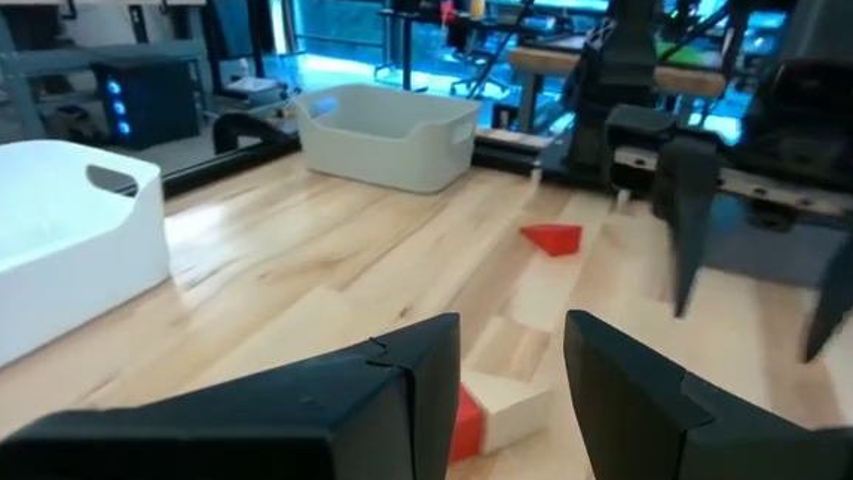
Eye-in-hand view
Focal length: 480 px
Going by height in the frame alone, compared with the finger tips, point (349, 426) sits lower.
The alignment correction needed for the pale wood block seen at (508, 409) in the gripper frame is 10 mm right and 99 mm down.
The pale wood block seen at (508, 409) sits 141 mm from the gripper's fingertips.
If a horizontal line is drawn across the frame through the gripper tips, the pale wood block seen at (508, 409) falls below it.
